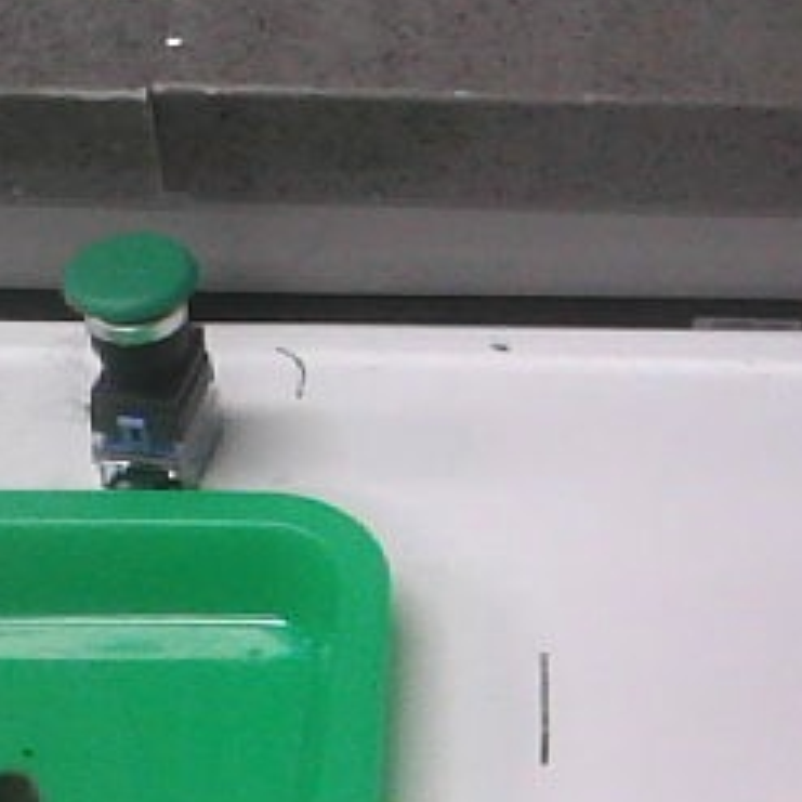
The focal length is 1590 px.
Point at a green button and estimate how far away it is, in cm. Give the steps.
Pixel: (128, 280)
Edges: (63, 279), (196, 279)
Apparent size = 196 − 63 = 133 px
Real size ≈ 3.8 cm
Depth = focal length × real size / apparent size = 1590 × 3.8 / 133 = 45.4 cm
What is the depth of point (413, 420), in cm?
52.9
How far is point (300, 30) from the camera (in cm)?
53.0
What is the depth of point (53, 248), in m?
0.551
